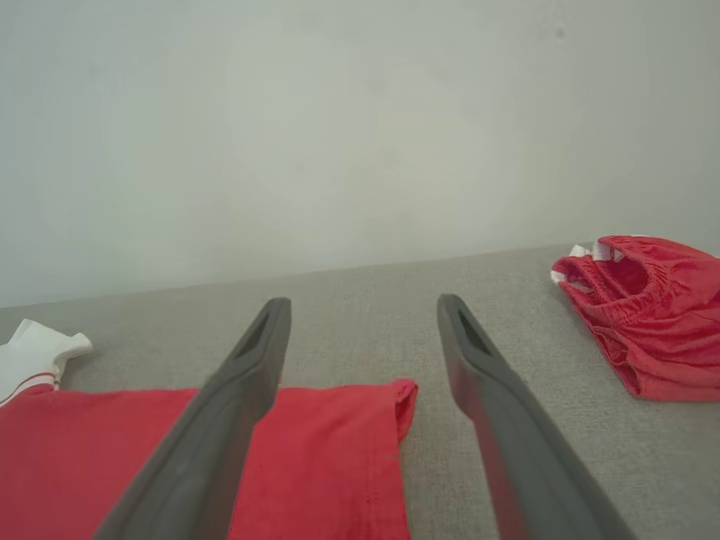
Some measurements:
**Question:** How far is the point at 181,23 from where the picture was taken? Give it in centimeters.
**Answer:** The depth is 46.2 cm.

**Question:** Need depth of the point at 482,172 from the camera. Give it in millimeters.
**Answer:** Estimated at 514 mm.

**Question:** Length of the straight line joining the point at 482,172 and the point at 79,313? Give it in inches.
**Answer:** Close to 20.6 in.

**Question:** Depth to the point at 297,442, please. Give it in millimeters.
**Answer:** About 210 mm.

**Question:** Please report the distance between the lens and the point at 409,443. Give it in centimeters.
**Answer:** About 20.4 cm from the camera.

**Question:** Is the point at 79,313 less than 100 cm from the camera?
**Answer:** Yes.

